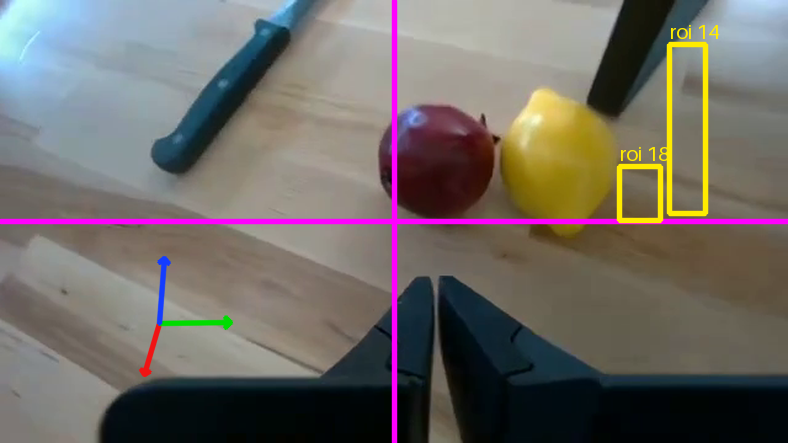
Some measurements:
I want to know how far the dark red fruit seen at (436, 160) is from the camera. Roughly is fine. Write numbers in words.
Fifteen centimetres.
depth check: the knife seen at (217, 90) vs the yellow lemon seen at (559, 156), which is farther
The knife.
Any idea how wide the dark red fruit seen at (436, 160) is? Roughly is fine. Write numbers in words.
Five centimetres.
